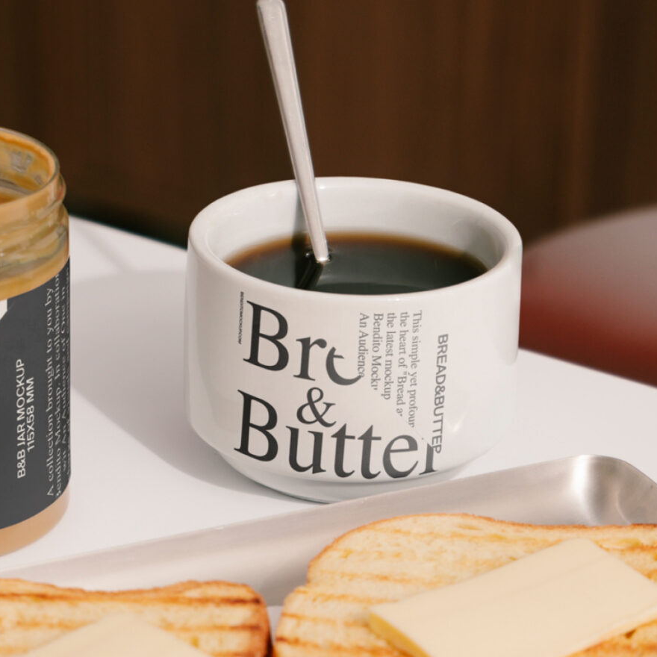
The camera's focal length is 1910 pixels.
Prompt: what is distance of the white ceramic mug located at 349,346 to the camera
1. 1061 millimeters
2. 4727 millimeters
3. 2240 millimeters
4. 503 millimeters
Response: 4

Prompt: How far off is the point at 404,412 from whoever took this picture?
1. 303 millimeters
2. 513 millimeters
Response: 2

Prompt: Give the depth of the point at 244,331 relative to the camera.
1. 510 millimeters
2. 170 millimeters
3. 294 millimeters
Response: 1

Prompt: Give me the depth of the point at 116,482.
1. 270 millimeters
2. 2337 millimeters
3. 1138 millimeters
4. 554 millimeters
Response: 4

Prompt: Distance of the point at 244,331 relative to the white ceramic mug located at 349,346?
1. 51 millimeters
2. 29 millimeters
Response: 2

Prompt: what's the real distance the point at 13,428 to the point at 116,482
1. 141 millimeters
2. 72 millimeters
3. 540 millimeters
4. 276 millimeters
Response: 2

Prompt: camera to the point at 13,428 distance pls
1. 488 millimeters
2. 244 millimeters
Response: 1

